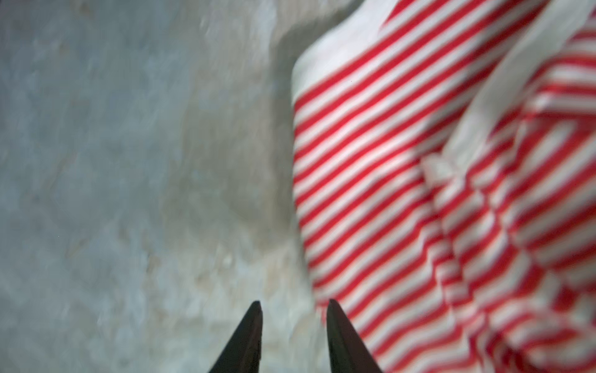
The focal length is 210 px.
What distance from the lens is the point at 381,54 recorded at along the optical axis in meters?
0.10

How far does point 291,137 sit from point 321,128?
0.77 inches

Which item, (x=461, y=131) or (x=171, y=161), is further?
(x=171, y=161)

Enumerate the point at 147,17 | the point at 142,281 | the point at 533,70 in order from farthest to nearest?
1. the point at 142,281
2. the point at 147,17
3. the point at 533,70

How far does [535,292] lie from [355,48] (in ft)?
0.49

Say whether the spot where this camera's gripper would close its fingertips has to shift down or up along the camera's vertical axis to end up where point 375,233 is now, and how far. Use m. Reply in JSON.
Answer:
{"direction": "up", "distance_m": 0.027}

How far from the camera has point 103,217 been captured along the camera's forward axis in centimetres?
15.7

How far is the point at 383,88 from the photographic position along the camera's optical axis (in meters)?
0.11

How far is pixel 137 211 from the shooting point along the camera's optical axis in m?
0.15

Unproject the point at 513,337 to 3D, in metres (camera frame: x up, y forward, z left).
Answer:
(-0.077, 0.117, -0.123)

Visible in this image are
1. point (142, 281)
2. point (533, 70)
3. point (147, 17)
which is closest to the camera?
point (533, 70)

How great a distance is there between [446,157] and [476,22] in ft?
0.19

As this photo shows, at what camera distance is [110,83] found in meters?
0.14

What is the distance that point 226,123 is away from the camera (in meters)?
0.13

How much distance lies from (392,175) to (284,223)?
0.07 m

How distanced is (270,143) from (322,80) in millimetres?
44

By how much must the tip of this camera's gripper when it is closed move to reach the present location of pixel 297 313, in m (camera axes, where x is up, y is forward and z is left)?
(-0.029, 0.051, -0.003)

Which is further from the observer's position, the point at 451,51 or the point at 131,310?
the point at 131,310

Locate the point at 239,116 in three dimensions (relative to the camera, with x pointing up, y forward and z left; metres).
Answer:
(0.042, 0.127, 0.033)

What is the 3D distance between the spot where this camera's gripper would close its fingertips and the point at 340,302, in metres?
0.05

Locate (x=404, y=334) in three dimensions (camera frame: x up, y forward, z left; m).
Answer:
(-0.084, 0.129, -0.068)

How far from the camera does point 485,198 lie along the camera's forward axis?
109mm

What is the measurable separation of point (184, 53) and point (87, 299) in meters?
0.20

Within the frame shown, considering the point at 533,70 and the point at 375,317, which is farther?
the point at 375,317

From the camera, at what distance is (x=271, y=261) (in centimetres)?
14.2

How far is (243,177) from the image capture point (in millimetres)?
134

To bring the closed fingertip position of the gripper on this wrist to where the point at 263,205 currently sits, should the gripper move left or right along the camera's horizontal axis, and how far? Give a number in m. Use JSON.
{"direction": "left", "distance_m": 0.019}
